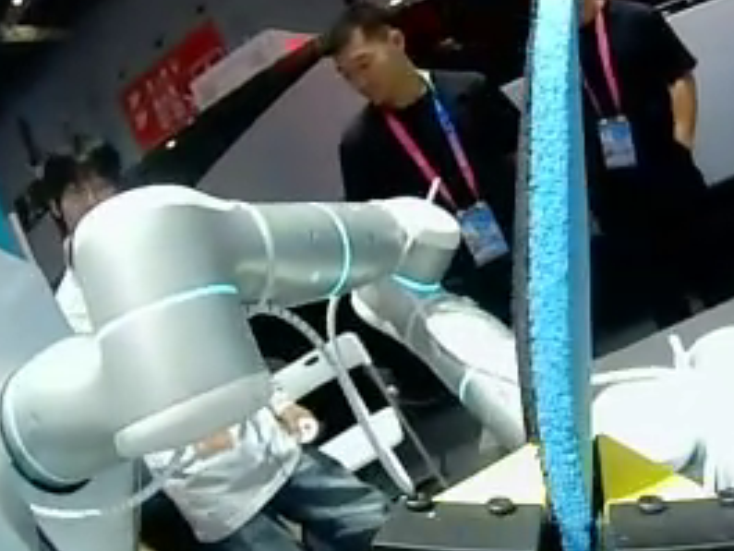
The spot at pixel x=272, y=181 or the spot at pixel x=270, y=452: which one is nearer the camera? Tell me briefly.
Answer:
the spot at pixel x=270, y=452
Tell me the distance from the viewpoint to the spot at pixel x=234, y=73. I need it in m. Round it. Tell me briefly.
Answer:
Around 5.2m.
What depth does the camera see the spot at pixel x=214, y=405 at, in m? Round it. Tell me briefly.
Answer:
The spot at pixel x=214, y=405 sits about 0.4m away.
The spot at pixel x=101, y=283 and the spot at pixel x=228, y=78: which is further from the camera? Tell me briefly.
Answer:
I'd go with the spot at pixel x=228, y=78.
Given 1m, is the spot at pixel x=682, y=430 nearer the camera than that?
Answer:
yes
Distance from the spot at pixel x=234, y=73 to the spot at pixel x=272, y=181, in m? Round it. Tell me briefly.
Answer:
I'd say 2.7m.
